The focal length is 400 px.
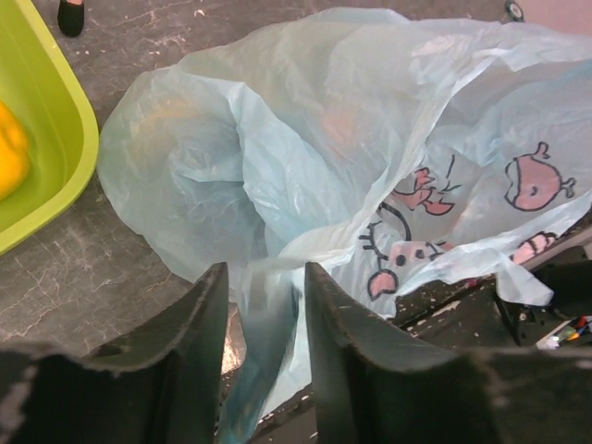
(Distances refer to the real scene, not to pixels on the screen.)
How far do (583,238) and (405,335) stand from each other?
63.6cm

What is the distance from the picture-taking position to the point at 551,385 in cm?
3.3

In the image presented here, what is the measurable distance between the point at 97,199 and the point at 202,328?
9.88 inches

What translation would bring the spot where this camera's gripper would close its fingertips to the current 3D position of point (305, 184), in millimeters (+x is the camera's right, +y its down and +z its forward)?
(16, -39, 69)

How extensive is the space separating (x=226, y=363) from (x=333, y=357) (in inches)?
9.68

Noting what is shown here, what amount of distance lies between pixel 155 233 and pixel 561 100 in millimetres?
281

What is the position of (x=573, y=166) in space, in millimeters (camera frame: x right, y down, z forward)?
(182, -37, 273)

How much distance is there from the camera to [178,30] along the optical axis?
378 millimetres

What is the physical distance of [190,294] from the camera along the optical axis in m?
0.108

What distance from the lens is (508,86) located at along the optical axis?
0.294 metres

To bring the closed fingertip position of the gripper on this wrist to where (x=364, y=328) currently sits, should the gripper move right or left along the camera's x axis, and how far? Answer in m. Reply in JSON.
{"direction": "right", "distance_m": 0.026}

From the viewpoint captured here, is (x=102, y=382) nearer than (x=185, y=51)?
Yes

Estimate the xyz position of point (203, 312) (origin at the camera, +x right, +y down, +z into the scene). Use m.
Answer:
(-0.022, 0.022, 0.095)

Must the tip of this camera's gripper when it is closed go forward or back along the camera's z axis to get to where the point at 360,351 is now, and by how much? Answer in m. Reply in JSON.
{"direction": "back", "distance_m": 0.079}

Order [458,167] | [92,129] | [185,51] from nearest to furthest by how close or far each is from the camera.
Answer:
[92,129], [458,167], [185,51]

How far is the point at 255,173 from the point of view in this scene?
0.215 metres

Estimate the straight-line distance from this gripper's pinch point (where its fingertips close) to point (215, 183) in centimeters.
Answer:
11.3

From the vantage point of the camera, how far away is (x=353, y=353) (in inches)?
2.77

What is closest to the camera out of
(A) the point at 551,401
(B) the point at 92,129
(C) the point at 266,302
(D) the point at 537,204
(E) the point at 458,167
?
(A) the point at 551,401

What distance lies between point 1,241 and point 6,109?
100mm

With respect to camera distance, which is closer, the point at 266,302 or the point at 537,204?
the point at 266,302

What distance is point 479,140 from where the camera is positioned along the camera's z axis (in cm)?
31.2

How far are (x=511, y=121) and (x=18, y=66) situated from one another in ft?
1.168

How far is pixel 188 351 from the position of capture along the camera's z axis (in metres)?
0.076

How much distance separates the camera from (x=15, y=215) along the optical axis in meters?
0.268

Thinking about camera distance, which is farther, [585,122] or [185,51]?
[185,51]

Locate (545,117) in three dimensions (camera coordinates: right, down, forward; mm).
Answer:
(170, -72, 283)
